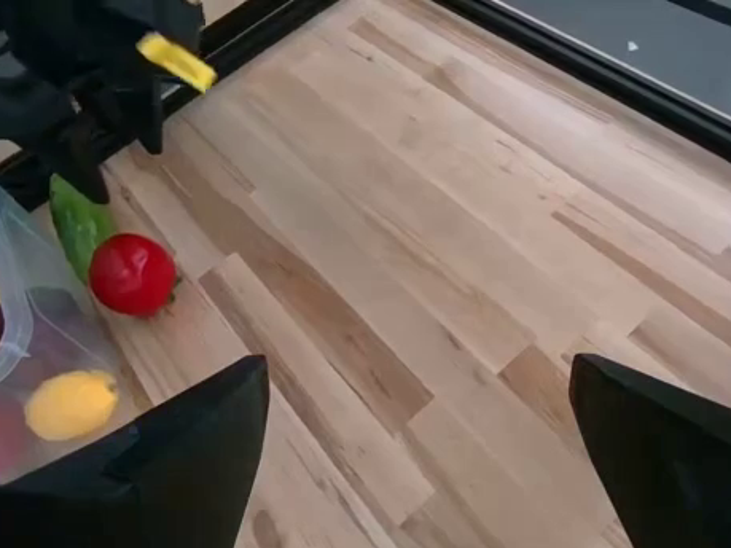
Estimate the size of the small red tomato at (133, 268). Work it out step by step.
Actual size ≈ 6.5 cm
Opposite edges: (120, 310), (144, 238)
Size in the image = √((144 − 120)² + (310 − 238)²) = 76 px
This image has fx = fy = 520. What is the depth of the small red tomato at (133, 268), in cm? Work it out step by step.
Depth = focal length × actual size ÷ size in the image = 520 × 6.5 ÷ 76 = 44.5 cm
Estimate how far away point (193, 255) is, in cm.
49.1
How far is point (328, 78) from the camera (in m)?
0.58
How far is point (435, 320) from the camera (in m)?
0.41
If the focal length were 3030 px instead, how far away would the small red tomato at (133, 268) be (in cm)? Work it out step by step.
Depth = focal length × actual size ÷ size in the image = 3030 × 6.5 ÷ 76 = 259.1 cm
